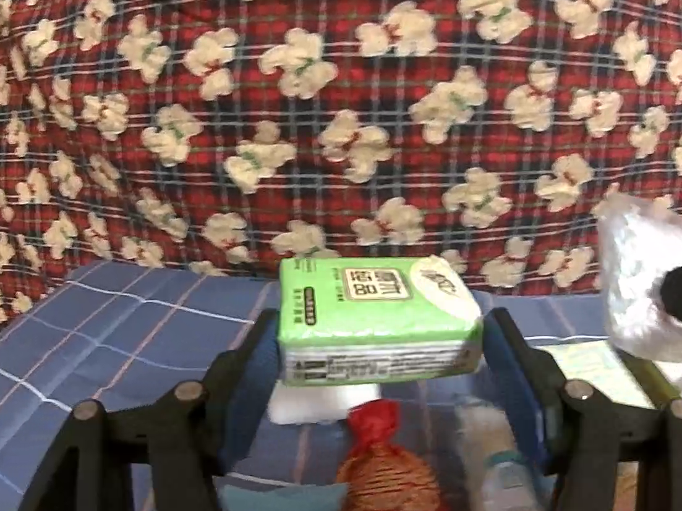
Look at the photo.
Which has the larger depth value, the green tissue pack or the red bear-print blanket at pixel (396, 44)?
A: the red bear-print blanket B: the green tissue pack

A

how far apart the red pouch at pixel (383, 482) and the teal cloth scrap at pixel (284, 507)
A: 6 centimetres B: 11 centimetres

A

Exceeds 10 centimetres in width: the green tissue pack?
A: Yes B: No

B

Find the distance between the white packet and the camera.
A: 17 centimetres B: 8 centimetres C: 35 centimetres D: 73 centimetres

A

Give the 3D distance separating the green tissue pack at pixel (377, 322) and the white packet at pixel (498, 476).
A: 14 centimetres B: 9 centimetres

A

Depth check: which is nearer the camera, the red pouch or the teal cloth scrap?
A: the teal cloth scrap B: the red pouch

A

